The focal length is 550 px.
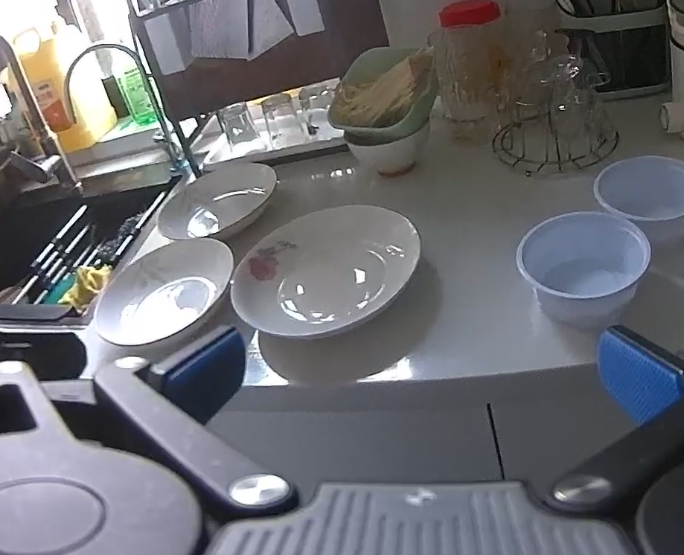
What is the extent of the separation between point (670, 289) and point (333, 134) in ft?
1.845

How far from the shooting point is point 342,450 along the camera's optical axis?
0.561 m

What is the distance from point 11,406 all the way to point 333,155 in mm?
771

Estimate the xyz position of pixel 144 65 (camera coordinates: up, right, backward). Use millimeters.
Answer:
(351, -352, -846)

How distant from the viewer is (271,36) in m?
0.725

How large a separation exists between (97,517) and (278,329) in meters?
0.476

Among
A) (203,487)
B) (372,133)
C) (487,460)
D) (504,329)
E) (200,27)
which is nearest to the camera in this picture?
(203,487)

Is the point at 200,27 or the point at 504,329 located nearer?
the point at 504,329

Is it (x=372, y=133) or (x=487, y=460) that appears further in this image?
(x=372, y=133)

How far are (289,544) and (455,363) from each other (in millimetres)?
415

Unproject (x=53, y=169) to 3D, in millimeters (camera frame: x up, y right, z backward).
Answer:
(193, -592, -978)

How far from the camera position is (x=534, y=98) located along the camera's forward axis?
0.667 meters

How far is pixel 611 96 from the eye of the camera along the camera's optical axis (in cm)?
70.5

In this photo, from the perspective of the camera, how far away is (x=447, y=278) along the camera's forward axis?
535 millimetres

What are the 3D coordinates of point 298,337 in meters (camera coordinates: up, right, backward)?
(-0.054, -0.040, -0.489)

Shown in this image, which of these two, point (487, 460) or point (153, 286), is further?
point (153, 286)

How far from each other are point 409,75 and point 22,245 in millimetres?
985

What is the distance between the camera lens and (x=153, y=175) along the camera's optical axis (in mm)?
971

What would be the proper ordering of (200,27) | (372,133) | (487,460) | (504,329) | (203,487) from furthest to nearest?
(200,27)
(372,133)
(487,460)
(504,329)
(203,487)

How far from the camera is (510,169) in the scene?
65.0 centimetres

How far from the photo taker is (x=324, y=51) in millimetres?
738

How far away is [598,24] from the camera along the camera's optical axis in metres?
0.635

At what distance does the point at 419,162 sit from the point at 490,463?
0.406m
